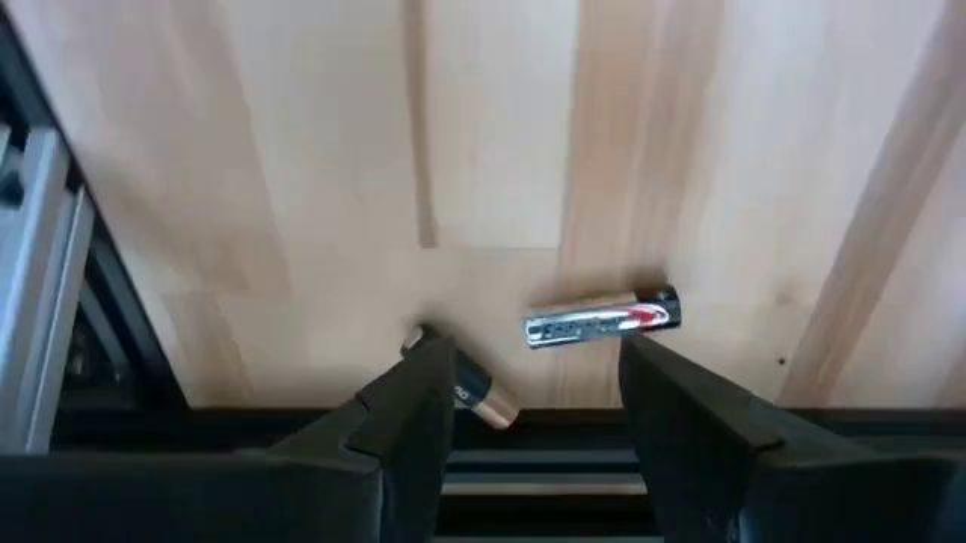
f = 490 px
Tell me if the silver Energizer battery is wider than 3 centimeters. no
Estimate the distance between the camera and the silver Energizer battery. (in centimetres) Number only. 15.6
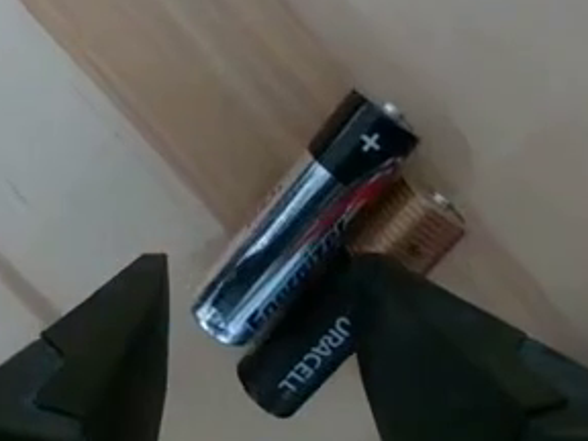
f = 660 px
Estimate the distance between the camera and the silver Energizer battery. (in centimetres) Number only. 10.2
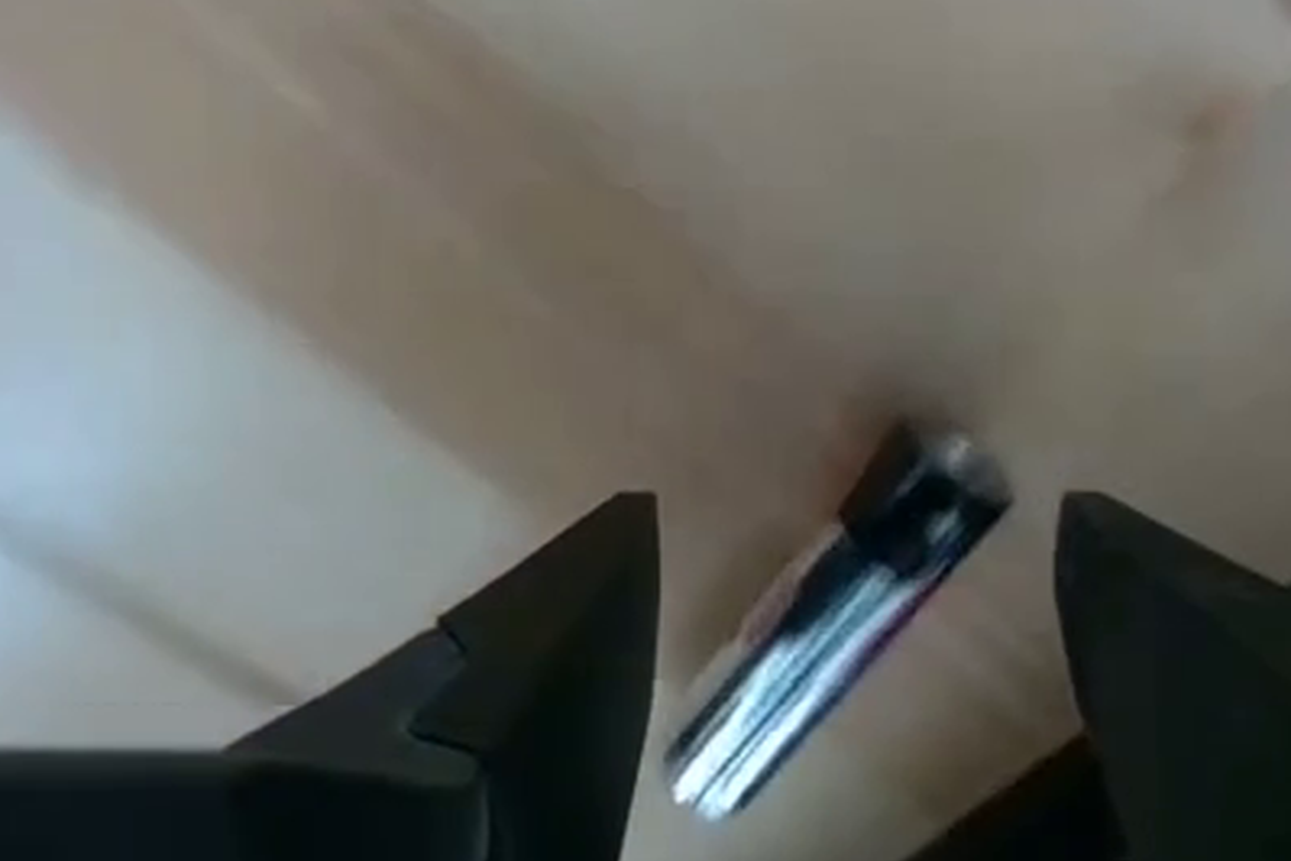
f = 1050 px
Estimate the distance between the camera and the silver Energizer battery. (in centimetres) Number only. 10.8
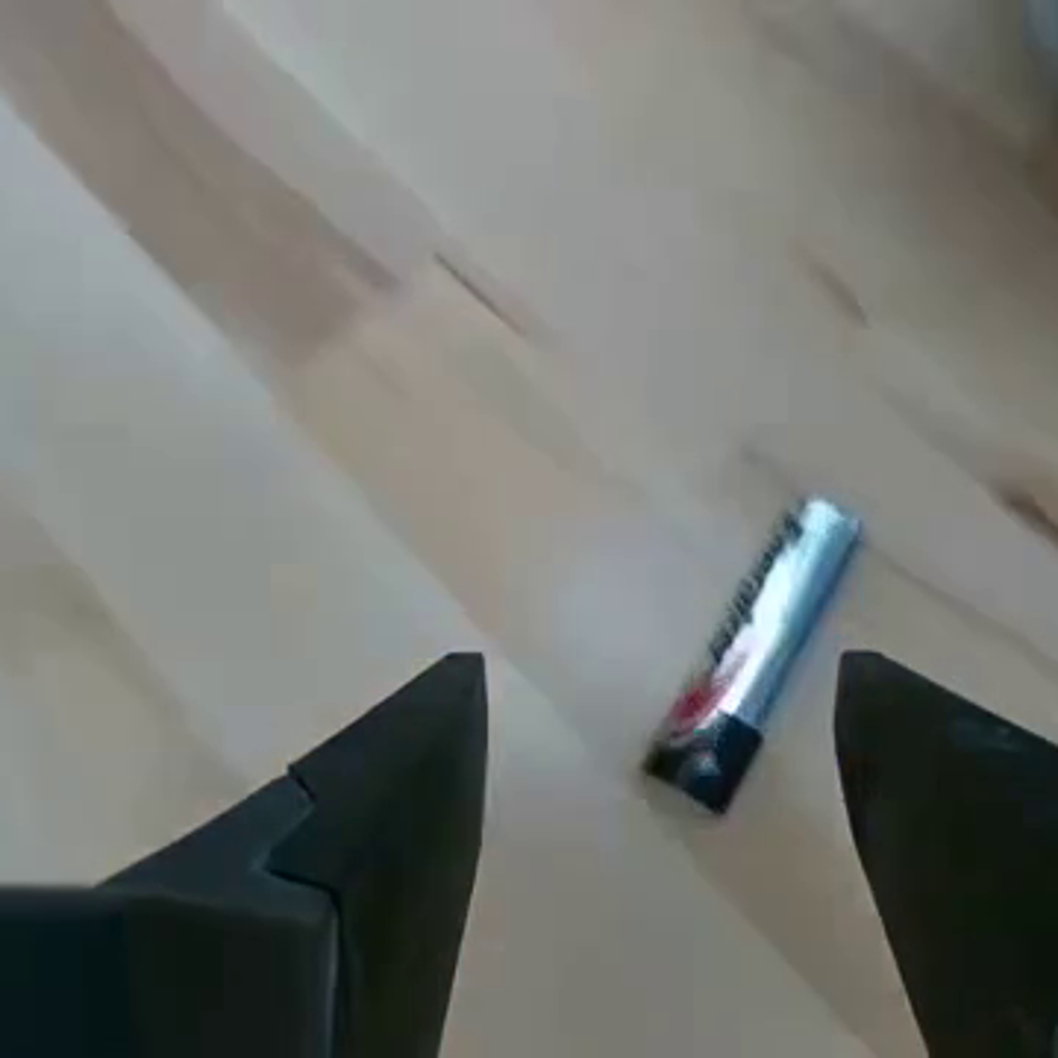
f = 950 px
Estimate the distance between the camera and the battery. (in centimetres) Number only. 14.0
